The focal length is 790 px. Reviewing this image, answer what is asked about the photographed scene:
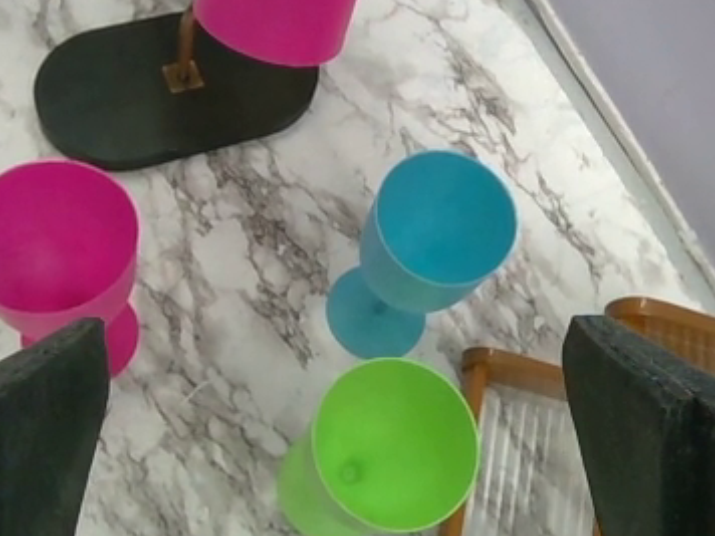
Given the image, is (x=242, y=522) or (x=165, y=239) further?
(x=165, y=239)

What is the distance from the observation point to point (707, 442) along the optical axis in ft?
0.296

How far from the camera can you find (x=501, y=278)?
621mm

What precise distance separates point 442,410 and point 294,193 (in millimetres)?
253

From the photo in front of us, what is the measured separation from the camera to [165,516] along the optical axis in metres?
0.505

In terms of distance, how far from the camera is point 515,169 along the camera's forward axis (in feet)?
2.175

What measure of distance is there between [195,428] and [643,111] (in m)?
0.469

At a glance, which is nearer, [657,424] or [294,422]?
[657,424]

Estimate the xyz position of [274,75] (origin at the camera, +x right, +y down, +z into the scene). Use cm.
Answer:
(-6.6, -15.3, 62.5)

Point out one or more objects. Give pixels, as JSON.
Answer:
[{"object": "green glass", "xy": [374, 450]}]

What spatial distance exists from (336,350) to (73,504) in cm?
44.0

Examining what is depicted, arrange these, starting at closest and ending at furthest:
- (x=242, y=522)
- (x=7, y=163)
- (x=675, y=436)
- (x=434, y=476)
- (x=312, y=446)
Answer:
(x=675, y=436), (x=312, y=446), (x=434, y=476), (x=242, y=522), (x=7, y=163)

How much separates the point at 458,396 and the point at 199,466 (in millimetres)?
206

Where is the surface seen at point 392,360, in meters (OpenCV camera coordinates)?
(0.018, 0.046, 0.399)

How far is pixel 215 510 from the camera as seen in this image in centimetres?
51.2

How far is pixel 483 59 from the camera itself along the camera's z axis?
2.303 ft

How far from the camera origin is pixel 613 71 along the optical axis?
0.708 meters

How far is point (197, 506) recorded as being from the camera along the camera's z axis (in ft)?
1.677
